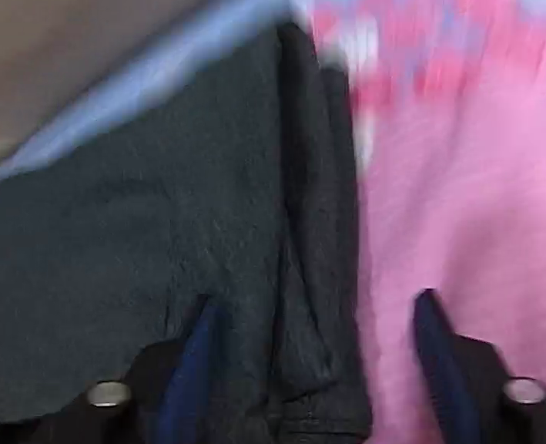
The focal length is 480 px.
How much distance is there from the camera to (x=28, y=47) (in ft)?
1.047

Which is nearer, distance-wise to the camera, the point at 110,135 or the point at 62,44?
the point at 110,135

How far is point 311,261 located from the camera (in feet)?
0.454

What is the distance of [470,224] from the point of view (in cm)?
13.9

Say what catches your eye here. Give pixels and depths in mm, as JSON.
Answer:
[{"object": "pants", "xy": [165, 233], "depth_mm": 169}]

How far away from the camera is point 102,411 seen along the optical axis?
0.076 metres

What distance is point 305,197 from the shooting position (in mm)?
147

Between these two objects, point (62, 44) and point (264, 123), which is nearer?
point (264, 123)

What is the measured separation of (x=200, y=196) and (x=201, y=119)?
1.27 inches

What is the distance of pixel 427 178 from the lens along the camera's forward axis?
0.157 m

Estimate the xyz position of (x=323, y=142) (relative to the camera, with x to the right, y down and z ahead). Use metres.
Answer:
(0.017, -0.027, 0.157)

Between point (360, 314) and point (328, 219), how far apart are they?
3.2 cm

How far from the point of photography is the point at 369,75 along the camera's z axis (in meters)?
0.197

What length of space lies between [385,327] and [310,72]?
3.66 inches

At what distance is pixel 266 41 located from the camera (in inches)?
6.61

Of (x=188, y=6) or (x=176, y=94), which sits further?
(x=188, y=6)

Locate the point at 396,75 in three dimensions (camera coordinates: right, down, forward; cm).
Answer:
(5.2, -6.1, 18.8)

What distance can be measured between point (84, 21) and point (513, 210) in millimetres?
316
